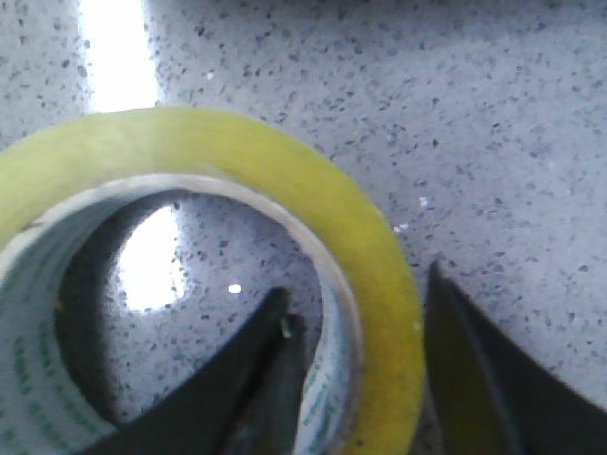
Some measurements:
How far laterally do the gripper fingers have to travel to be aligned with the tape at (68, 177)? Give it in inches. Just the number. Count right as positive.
-2.4
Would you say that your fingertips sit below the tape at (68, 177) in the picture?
yes
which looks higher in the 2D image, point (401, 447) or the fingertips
the fingertips
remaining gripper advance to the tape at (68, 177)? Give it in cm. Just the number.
0.7
